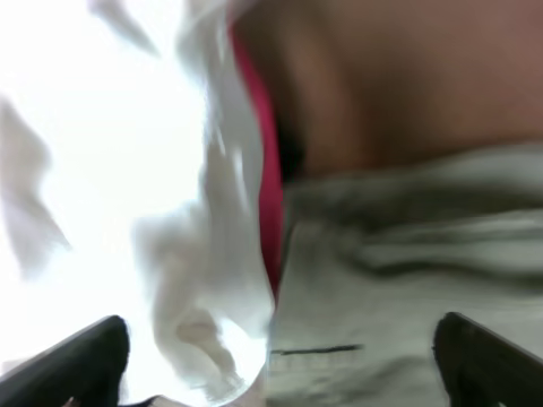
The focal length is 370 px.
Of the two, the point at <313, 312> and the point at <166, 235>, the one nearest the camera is the point at <166, 235>.
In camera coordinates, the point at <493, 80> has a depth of 27.0 centimeters.
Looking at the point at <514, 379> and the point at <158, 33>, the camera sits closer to the point at <514, 379>.
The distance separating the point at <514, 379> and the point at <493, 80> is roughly 27.1 centimeters.
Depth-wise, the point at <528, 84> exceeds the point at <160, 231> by 14.6 centimeters.
